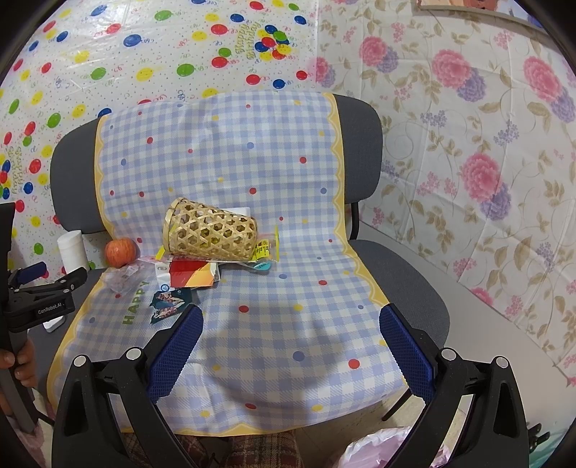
- If the robot picked up the blue-and-white checked cloth at 306,356, would it need to carry it left or right to reach the small woven bamboo basket at 197,229?
- Left.
- If you start at the blue-and-white checked cloth at 306,356 and move toward the small woven bamboo basket at 197,229 in the picture, do you go down or up?
- Up.
- Is the small woven bamboo basket at 197,229 slimmer than 6.3 cm? Return a boolean.
- False
